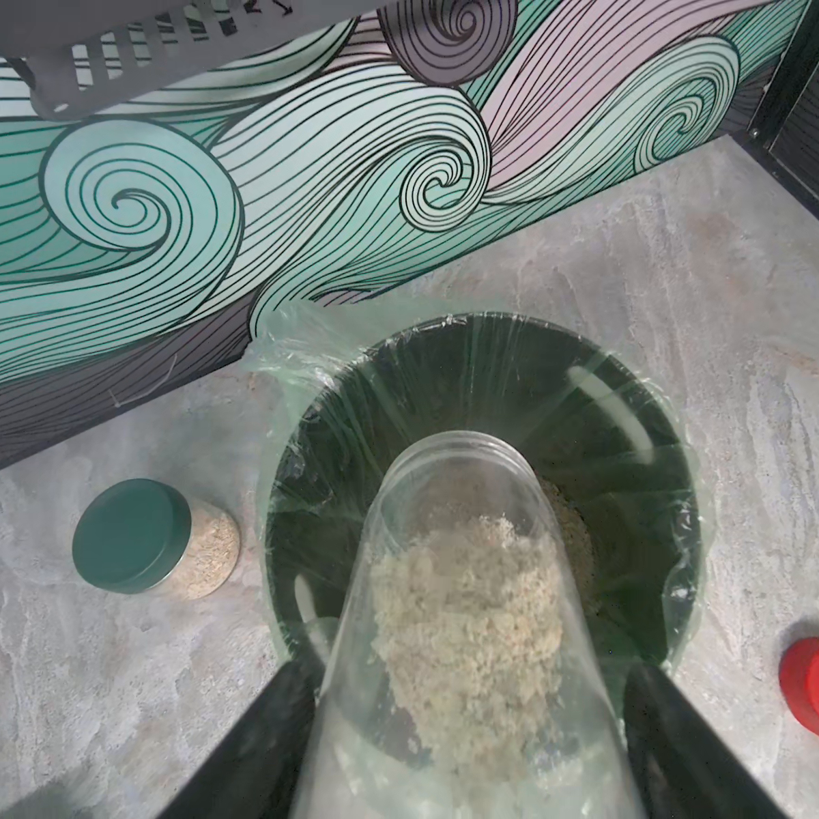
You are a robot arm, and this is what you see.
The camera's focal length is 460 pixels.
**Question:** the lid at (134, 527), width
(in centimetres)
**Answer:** 8.7 cm.

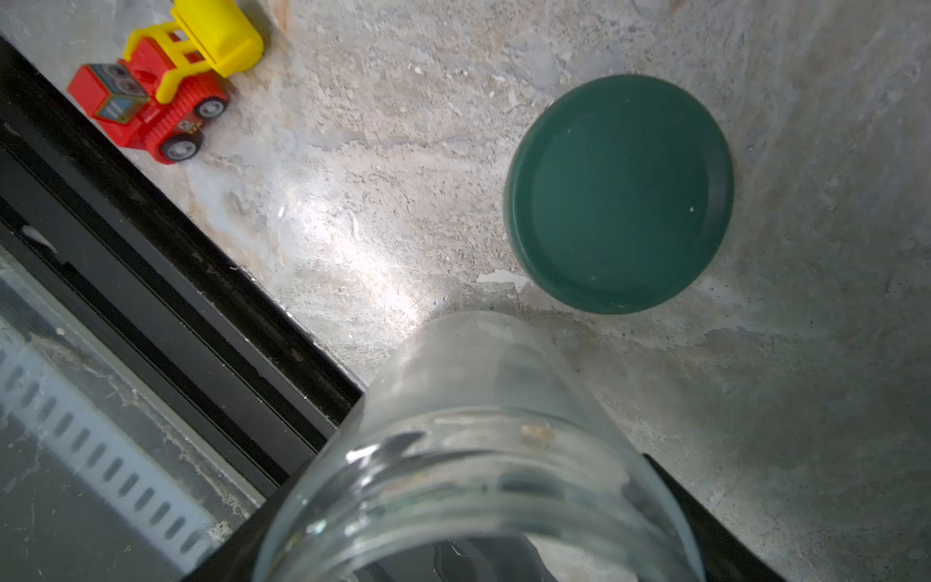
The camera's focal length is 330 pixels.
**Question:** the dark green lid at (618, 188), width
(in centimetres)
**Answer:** 8.5 cm.

